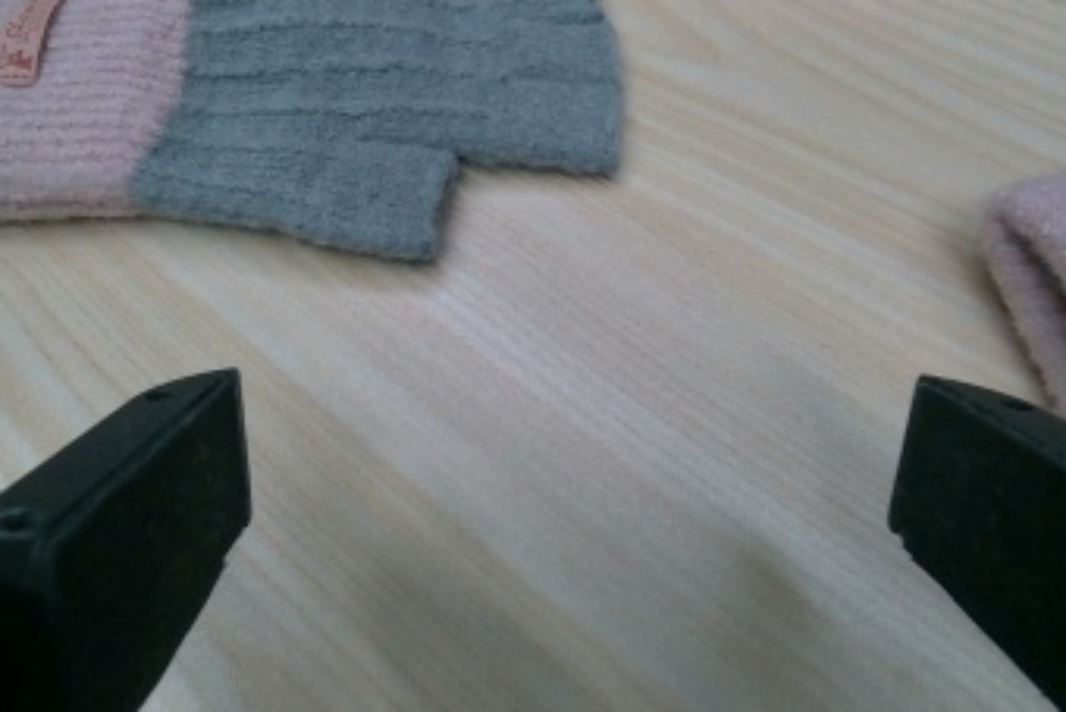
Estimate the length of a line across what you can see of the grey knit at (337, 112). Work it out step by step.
Actual span ≈ 10.1 cm
Opposite edges: (177, 112), (619, 112)
Span in pixels = 619 − 177 = 442 px
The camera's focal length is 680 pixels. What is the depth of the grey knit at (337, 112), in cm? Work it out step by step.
Depth = focal length × actual span / span in pixels = 680 × 10.1 / 442 = 15.5 cm
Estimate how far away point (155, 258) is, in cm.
14.8
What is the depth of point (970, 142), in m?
0.16
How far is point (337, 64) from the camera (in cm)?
16.0
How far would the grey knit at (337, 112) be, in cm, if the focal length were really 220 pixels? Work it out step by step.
Depth = focal length × actual span / span in pixels = 220 × 10.1 / 442 = 5.0 cm
